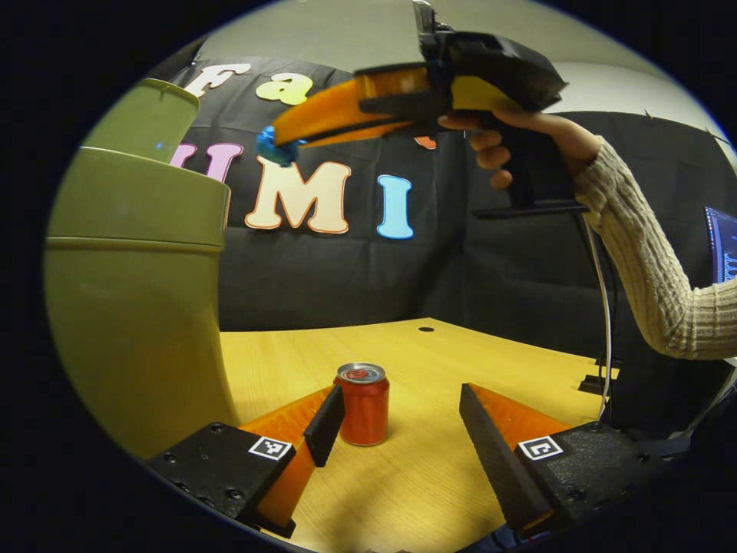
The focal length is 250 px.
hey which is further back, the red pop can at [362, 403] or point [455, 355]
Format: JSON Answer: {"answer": "point [455, 355]"}
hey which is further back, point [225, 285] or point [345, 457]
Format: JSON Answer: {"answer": "point [225, 285]"}
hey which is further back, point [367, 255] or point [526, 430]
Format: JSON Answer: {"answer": "point [367, 255]"}
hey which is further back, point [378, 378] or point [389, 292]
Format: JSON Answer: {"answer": "point [389, 292]"}
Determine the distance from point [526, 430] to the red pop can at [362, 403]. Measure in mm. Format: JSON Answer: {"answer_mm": 149}
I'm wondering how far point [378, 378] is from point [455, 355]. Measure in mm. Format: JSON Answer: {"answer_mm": 369}
